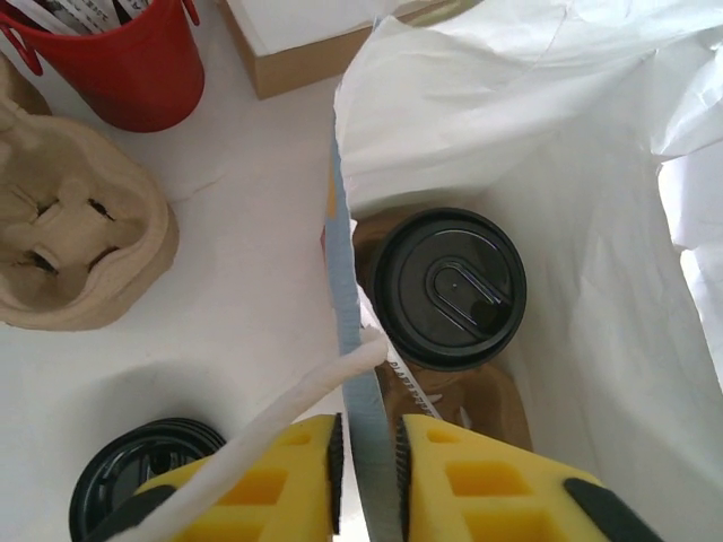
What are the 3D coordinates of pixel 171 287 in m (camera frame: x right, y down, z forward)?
(-0.141, 0.013, 0.327)

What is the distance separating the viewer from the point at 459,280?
0.230m

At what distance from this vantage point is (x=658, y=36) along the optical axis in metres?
0.139

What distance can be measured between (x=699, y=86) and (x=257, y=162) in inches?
11.17

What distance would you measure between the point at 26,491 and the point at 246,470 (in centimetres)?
33.0

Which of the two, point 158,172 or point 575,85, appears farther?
point 158,172

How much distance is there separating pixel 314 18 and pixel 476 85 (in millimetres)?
221

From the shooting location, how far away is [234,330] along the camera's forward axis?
1.085 feet

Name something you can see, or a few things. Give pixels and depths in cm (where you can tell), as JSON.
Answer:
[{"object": "white twisted handle cord", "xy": [282, 407]}, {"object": "brown cardboard carrier", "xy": [68, 248], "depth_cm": 27.0}]

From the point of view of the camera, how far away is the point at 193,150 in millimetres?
343

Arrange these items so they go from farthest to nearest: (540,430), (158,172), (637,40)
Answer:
(158,172) → (540,430) → (637,40)

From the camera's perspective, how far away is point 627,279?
0.194 metres

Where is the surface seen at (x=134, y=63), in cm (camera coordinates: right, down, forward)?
(-13.5, -12.3, 26.1)

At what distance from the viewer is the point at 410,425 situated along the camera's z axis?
8.3 cm

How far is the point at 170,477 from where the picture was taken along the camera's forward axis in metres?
0.066

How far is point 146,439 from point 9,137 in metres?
0.187

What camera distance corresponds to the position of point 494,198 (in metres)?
0.271

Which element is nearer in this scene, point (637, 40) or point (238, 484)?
point (238, 484)
